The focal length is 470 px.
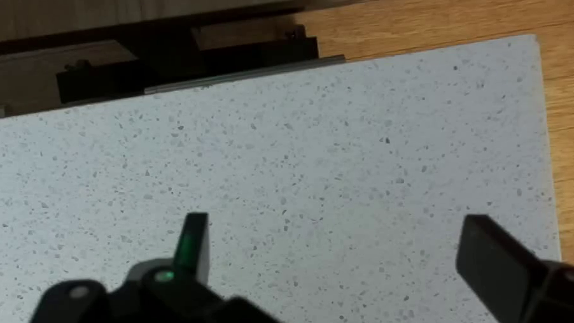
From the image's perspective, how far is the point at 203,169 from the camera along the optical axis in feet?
1.057

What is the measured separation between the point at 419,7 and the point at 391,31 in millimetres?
106

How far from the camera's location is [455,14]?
4.675 feet

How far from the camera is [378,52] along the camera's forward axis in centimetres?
140.7

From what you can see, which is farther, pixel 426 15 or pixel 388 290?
pixel 426 15

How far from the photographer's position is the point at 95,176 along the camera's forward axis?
31.6 cm

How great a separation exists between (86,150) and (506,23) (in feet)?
4.677

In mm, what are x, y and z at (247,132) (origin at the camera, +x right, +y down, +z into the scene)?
(-28, -20, 324)

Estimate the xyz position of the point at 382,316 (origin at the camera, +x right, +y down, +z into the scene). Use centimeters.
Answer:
(6.8, 11.2, 33.9)

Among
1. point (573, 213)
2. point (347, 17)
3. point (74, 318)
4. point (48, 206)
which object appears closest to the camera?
point (74, 318)

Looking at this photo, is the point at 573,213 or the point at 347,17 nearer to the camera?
the point at 347,17

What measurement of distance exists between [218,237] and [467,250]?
0.198 metres

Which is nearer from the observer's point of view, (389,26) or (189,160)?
(189,160)

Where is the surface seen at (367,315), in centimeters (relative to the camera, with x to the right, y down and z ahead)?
(5.7, 11.1, 33.8)

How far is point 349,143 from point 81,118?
0.611 feet

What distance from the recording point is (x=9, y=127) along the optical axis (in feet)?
1.013

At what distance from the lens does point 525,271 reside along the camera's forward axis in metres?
0.130

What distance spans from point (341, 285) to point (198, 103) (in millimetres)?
164

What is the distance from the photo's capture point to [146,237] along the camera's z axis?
32.0cm

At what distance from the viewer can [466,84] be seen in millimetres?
335

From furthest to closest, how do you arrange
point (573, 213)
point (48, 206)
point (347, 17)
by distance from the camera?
point (573, 213) → point (347, 17) → point (48, 206)

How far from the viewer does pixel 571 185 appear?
59.11 inches

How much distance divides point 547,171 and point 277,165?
18.7cm
